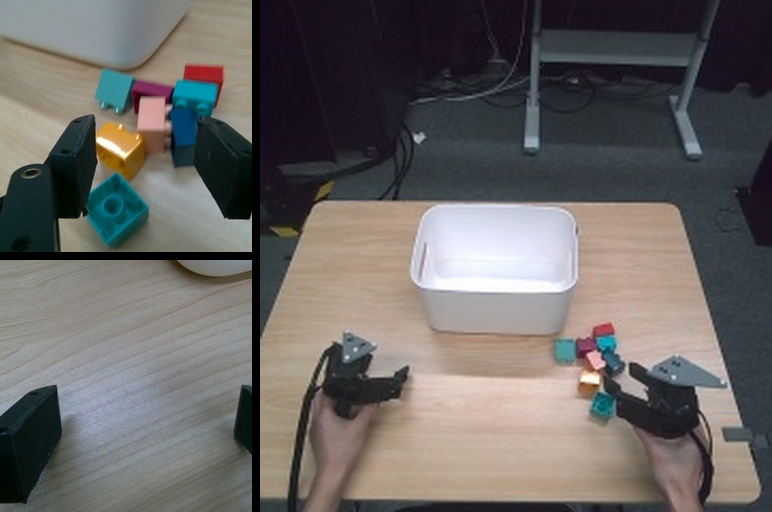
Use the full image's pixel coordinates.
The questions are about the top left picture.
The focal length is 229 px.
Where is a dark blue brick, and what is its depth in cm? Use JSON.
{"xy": [183, 136], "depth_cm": 15.1}
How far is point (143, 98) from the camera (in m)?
0.178
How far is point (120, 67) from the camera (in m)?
0.236
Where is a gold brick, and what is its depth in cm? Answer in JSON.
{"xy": [119, 150], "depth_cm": 15.0}
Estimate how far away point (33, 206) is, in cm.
5.7
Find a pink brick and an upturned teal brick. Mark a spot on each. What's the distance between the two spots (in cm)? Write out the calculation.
Pink brick: pixel (152, 123), depth: about 16.1 cm
Upturned teal brick: pixel (117, 208), depth: about 14.5 cm
Offset across the image: about 6.0 cm
Depth offset = 16.1 - 14.5 = 1.6 cm
Straight-line distance = sqrt(offset across the image^2 + depth offset^2) = sqrt(6.0^2 + 1.6^2) = 6.2 cm
